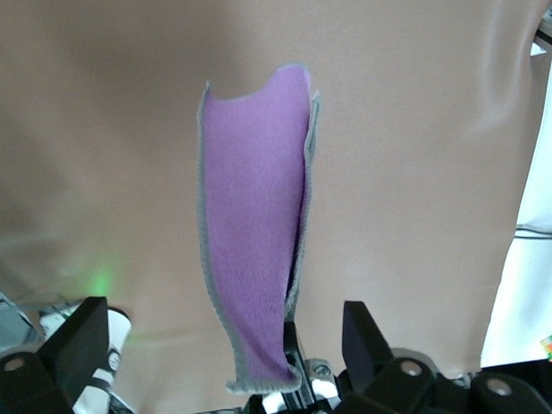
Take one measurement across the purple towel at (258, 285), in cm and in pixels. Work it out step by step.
True size ≈ 16.9 cm
Edges: (258, 91), (258, 392)
Apparent size = 392 - 91 = 301 px
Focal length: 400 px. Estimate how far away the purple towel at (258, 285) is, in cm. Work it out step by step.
Distance = focal length · true size / apparent size = 400 · 16.9 / 301 = 22.5 cm
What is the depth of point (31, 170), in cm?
70.3
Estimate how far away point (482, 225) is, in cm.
85.5
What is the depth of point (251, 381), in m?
0.192
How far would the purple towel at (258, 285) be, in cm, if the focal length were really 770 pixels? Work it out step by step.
Distance = focal length · true size / apparent size = 770 · 16.9 / 301 = 43.2 cm
